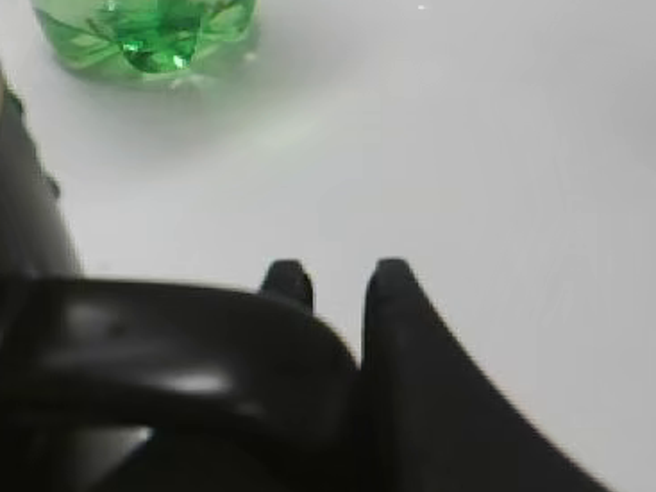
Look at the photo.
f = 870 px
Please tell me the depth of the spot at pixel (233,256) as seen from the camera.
18.3 cm, roughly.
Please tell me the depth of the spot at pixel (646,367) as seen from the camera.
15.9 cm, roughly.
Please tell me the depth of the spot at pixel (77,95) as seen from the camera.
22.6 cm, roughly.
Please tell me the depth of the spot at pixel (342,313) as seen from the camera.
17.1 cm, roughly.
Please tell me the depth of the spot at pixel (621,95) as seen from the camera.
21.7 cm, roughly.
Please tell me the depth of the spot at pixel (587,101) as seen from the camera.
21.5 cm, roughly.
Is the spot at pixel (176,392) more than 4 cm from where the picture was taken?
Yes.
